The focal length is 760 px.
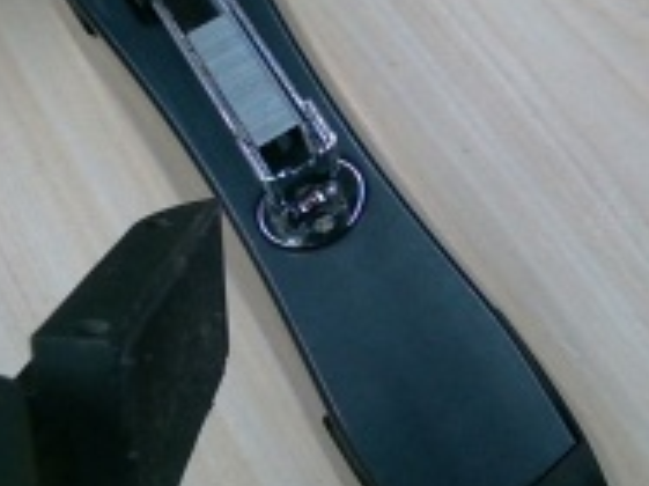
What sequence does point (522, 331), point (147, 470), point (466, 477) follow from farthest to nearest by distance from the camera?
point (522, 331)
point (466, 477)
point (147, 470)

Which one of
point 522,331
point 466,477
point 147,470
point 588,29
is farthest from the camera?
point 588,29

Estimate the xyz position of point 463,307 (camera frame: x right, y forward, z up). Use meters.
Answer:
(0.033, 0.179, -0.015)

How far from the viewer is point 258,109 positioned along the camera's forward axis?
6.63 inches

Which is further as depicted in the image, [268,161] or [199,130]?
[199,130]

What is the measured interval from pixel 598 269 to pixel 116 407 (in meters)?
0.154

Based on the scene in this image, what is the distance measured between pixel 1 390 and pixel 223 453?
12.5cm

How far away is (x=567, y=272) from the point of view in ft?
0.641

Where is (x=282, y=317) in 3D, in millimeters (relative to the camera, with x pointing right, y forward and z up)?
(-9, 184, -18)

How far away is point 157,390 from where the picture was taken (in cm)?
7.8

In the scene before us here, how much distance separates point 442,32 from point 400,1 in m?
0.016

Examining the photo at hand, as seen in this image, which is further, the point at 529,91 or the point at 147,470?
the point at 529,91

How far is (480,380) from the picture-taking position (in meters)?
0.174

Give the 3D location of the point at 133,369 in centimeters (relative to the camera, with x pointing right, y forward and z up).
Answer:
(-1.7, 7.2, -1.2)

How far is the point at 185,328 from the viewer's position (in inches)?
3.42

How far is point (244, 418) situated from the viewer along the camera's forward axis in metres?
0.193

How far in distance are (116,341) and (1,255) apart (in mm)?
156

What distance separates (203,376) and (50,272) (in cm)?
12.9

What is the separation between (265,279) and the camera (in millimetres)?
187

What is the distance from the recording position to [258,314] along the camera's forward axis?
7.87 inches

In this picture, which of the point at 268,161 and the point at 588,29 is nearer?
the point at 268,161

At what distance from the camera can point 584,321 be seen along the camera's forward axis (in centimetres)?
19.2

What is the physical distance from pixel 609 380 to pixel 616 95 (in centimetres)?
8.0
